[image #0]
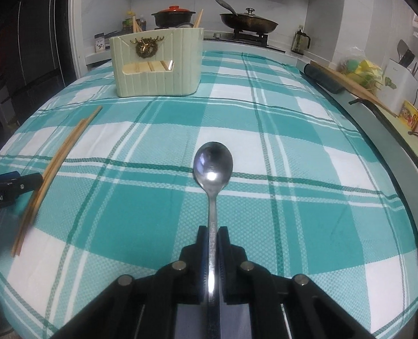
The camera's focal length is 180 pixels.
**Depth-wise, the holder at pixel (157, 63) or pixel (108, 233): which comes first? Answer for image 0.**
Pixel (108, 233).

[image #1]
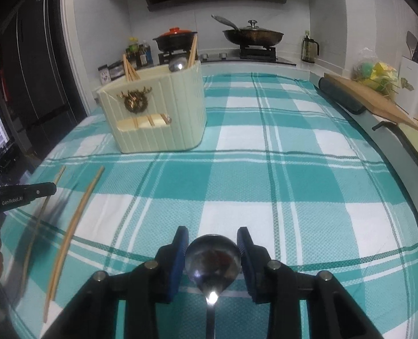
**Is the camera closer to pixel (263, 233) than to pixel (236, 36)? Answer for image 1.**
Yes.

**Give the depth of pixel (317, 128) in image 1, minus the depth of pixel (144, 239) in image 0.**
183 mm.

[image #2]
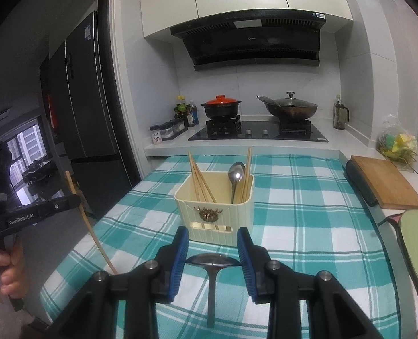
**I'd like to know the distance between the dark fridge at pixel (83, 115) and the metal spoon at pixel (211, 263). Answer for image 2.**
1304 mm.

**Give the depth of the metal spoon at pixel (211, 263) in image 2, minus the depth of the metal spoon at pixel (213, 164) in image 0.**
-45 mm.

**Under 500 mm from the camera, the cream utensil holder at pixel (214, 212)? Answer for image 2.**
Yes.

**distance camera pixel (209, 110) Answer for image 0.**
251 mm.

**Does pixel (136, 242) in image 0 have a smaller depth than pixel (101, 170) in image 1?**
Yes.

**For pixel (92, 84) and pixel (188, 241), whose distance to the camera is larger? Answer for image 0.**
Pixel (92, 84).

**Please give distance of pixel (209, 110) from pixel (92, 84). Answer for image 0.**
387 mm.

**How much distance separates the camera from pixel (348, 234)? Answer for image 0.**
120 mm.

